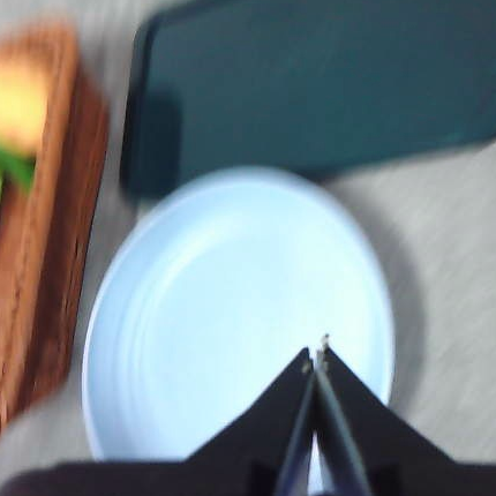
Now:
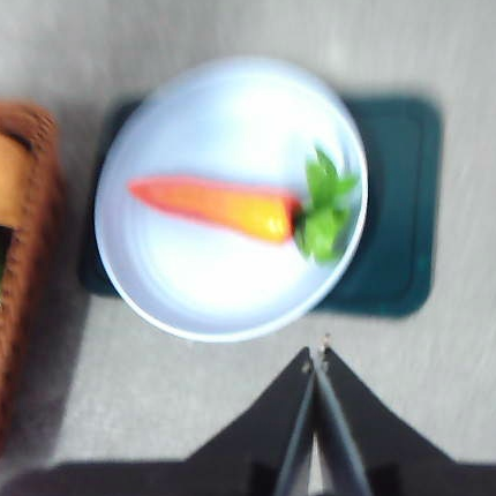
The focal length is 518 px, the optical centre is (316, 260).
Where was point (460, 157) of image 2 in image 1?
out of view
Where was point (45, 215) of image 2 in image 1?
[78, 128]
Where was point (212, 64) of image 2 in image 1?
out of view
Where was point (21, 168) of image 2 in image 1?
[46, 79]
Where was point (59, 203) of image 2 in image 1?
[97, 123]
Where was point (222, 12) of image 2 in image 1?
out of view
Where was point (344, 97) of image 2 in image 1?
out of view
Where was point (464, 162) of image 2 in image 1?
out of view
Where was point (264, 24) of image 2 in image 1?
out of view
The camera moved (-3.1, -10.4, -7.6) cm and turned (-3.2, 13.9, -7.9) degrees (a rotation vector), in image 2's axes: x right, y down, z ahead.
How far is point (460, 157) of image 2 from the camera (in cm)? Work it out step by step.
In image 1: out of view, so can't triangulate
Depth by eye ~ 36.7 cm
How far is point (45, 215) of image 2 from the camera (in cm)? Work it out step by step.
In image 1: (78, 128)
Lens distortion: small
Corrected for the turn = (78, 128) rotated by (3.2, -13.9, 7.9) degrees = (-76, 26)
Disparity in y = 26 - 215 = -189 px
Pixels from centre = 26 - 260 = -234 px
Depth = (focal length * move down - pixels from centre * move ahead) / disparity = (518 * (-10.4) - (-234) * (-7.6)) / (-189) = (-5387.2 - 1778.4) / (-189) = -7165.6 / (-189) = 37.9 cm
